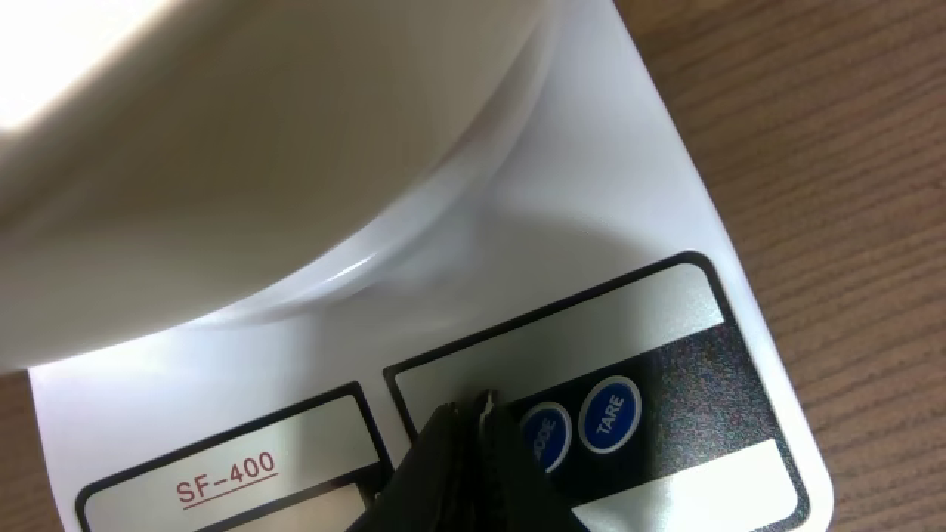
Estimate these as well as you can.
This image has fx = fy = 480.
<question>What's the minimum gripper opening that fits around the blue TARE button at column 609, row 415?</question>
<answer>0.6 inches</answer>
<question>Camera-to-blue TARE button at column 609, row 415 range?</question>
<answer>3.6 inches</answer>
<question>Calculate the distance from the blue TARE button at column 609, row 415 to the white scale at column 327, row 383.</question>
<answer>2.2 inches</answer>
